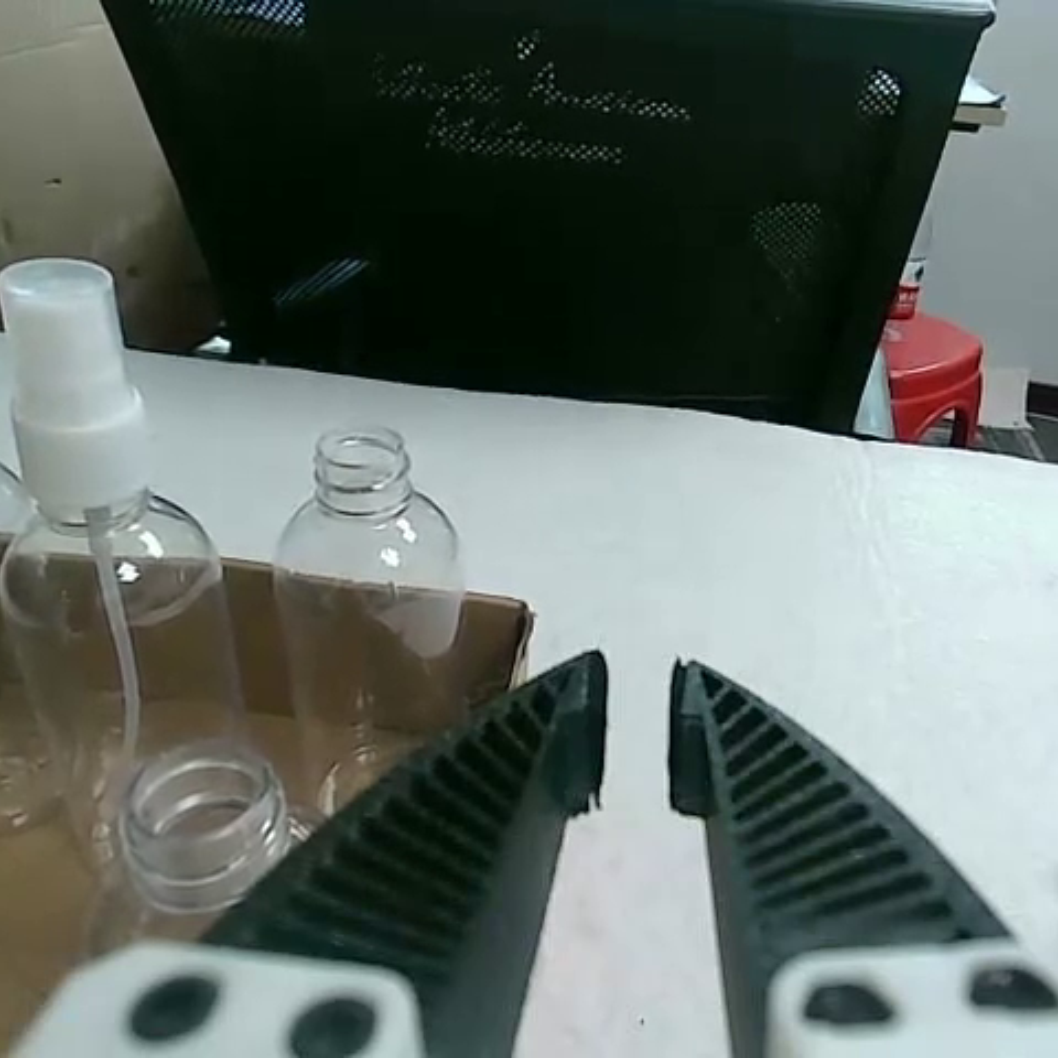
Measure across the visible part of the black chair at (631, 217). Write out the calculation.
Real size ≈ 45.7 cm
Endpoints: (188, 217), (920, 217)
Size in the image = 920 - 188 = 732 px
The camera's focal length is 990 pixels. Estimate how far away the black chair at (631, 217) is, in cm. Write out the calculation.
Distance = focal length × real size / size in the image = 990 × 45.7 / 732 = 61.8 cm
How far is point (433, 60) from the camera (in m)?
0.55
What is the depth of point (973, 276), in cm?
229.4
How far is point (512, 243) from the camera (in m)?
0.62
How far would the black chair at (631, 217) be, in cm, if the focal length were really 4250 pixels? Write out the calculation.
Distance = focal length × real size / size in the image = 4250 × 45.7 / 732 = 265.3 cm
